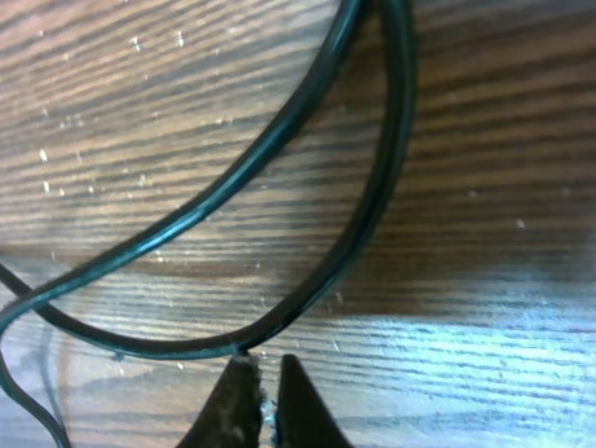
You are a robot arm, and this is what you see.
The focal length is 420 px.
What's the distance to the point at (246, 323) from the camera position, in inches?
4.7 inches
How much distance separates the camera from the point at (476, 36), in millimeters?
71 millimeters
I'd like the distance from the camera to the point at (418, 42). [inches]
2.9 inches
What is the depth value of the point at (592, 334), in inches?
3.3 inches
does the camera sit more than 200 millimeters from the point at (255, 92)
nope
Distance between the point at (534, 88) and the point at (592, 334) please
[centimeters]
4.9 centimeters
